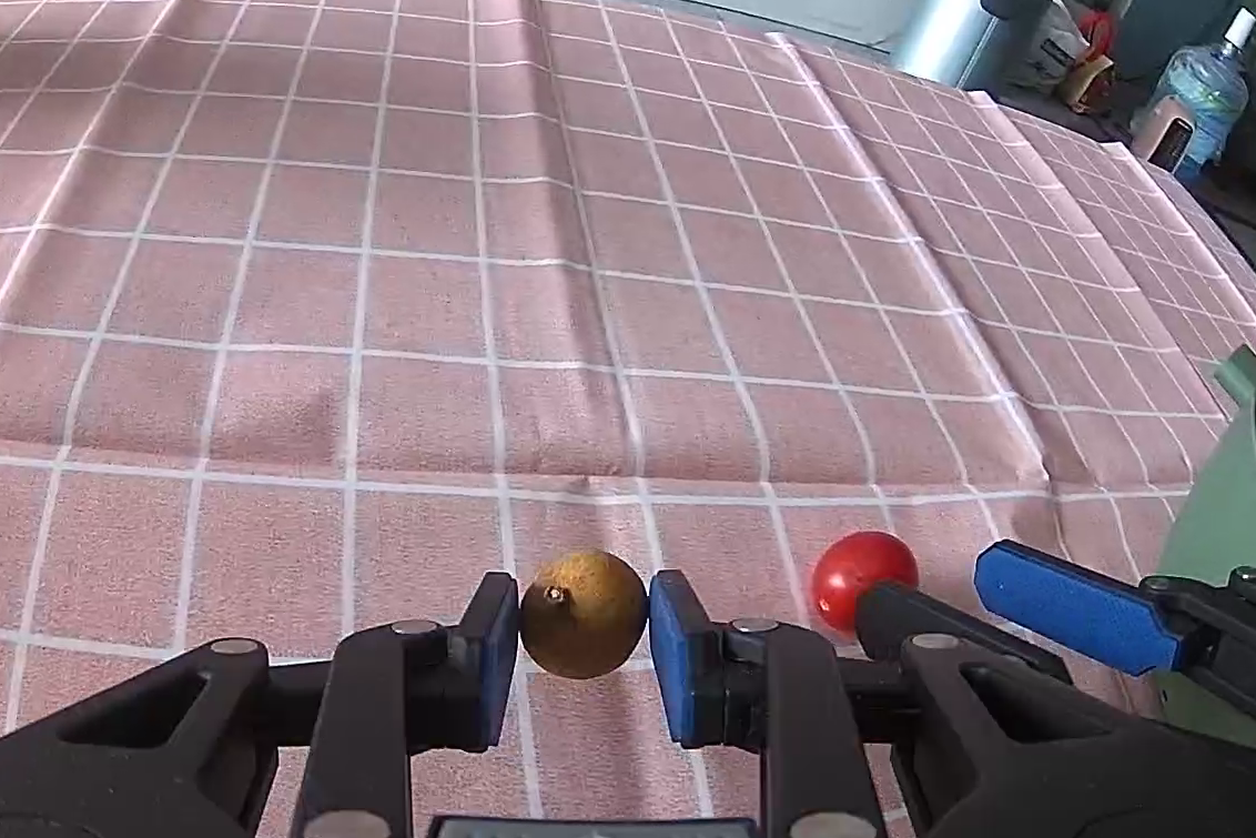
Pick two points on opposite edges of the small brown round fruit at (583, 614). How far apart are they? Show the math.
Physical size ≈ 2.4 cm
Edge pixels: (583, 552), (583, 678)
Size in the image = 678 - 552 = 126 px
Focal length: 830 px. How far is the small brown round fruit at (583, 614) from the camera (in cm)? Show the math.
Distance = focal length * physical size / size in the image = 830 * 2.4 / 126 = 15.8 cm
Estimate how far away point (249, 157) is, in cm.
28.0
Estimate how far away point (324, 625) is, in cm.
17.8
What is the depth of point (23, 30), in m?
0.306
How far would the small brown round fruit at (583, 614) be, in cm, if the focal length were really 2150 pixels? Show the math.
Distance = focal length * physical size / size in the image = 2150 * 2.4 / 126 = 41.0 cm
